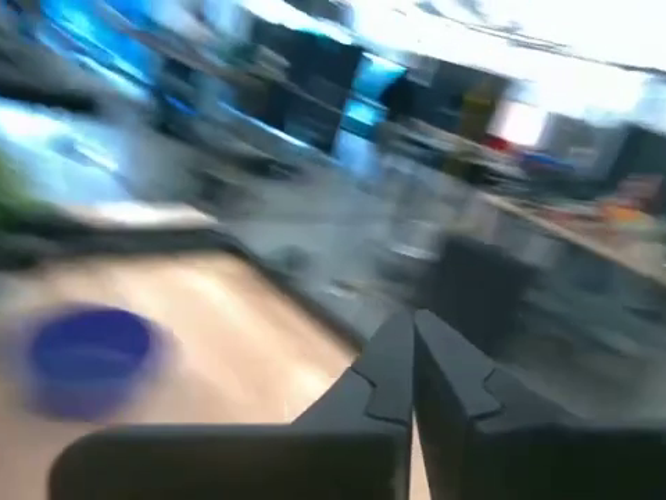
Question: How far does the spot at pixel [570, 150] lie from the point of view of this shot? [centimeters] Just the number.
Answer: 333.4

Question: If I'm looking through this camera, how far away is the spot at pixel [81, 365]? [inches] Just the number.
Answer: 17.7

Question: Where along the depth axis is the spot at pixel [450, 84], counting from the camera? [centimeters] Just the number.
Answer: 374.6

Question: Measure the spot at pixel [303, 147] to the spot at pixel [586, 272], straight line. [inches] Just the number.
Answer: 108.2

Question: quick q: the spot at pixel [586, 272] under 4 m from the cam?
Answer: yes

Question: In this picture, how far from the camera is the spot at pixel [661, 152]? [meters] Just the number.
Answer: 3.062

